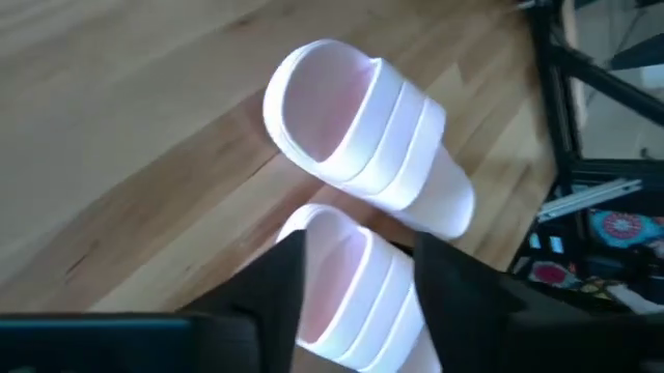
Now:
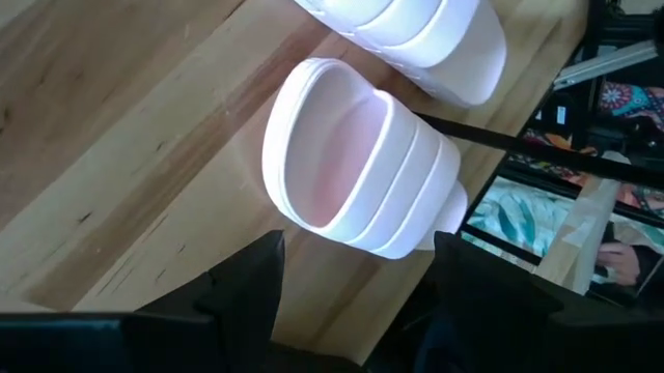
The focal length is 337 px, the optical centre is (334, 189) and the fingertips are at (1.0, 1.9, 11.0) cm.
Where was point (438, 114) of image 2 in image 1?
[422, 245]
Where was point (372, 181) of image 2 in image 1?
[355, 304]
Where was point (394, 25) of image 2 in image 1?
[370, 181]
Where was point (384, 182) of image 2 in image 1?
[365, 306]
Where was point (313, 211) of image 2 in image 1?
[306, 331]
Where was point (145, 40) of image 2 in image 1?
[190, 194]
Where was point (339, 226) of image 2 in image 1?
[327, 343]
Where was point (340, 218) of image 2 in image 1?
[327, 336]
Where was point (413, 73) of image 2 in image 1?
[393, 213]
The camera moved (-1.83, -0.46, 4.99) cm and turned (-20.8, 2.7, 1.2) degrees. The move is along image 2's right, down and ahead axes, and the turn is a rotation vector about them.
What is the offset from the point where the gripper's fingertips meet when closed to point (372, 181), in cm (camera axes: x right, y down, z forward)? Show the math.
In image 1: (355, 304)
Lens distortion: small
With the camera's turn undone = (355, 304) rotated by (20.8, -2.7, -1.2) degrees = (339, 177)
Parallax in x = 339 - 372 = -33 px
Pixels from centre = 339 - 334 = 5 px
Depth = (focal length · move right - pixels from centre · move ahead) / parallax = (337 · (-1.83) - 5 · 4.99) / (-33) = (-616.71 - 24.95) / (-33) = -641.66 / (-33) = 19.4 cm
Right of the camera = (x - centre x) · depth / focal length = (372 - 334) · 19.4 / 337 = 2.2 cm
Down from the camera = (y - centre y) · depth / focal length = (181 - 189) · 19.4 / 337 = -0.5 cm
Offset = (right, down, depth) - fingertips = (2.2, -0.5, 19.4) - (1.0, 1.9, 11.0) = (1.2, -2.4, 8.4) cm
Would closing now pinch that exact spot? no
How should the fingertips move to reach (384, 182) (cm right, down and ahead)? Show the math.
In image 1: (365, 306)
Lens distortion: small
With the camera's turn undone = (365, 306) rotated by (20.8, -2.7, -1.2) degrees = (349, 179)
Parallax in x = 349 - 384 = -35 px
Pixels from centre = 349 - 334 = 15 px
Depth = (focal length · move right - pixels from centre · move ahead) / parallax = (337 · (-1.83) - 15 · 4.99) / (-35) = (-616.71 - 74.85) / (-35) = -691.56 / (-35) = 19.8 cm
Right of the camera = (x - centre x) · depth / focal length = (384 - 334) · 19.8 / 337 = 2.9 cm
Down from the camera = (y - centre y) · depth / focal length = (182 - 189) · 19.8 / 337 = -0.4 cm
Offset = (right, down, depth) - fingertips = (2.9, -0.4, 19.8) - (1.0, 1.9, 11.0) = (1.9, -2.3, 8.8) cm
Would closing now pinch that exact spot? no
